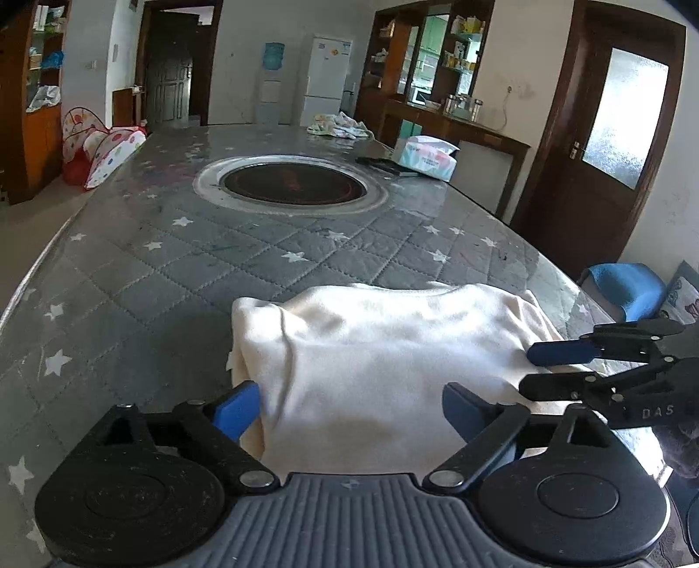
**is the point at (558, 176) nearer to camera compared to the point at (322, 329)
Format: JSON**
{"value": false}

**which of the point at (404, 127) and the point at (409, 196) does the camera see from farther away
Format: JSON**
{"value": "point at (404, 127)"}

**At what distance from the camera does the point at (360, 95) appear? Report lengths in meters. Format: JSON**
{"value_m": 3.786}

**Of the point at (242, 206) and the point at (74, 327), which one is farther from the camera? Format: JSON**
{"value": "point at (242, 206)"}

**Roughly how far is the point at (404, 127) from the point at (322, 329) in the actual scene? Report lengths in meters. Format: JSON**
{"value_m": 4.243}

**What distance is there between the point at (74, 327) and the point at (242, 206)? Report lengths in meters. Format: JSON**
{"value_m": 0.257}

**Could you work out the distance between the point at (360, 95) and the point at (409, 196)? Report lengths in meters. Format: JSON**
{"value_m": 4.247}

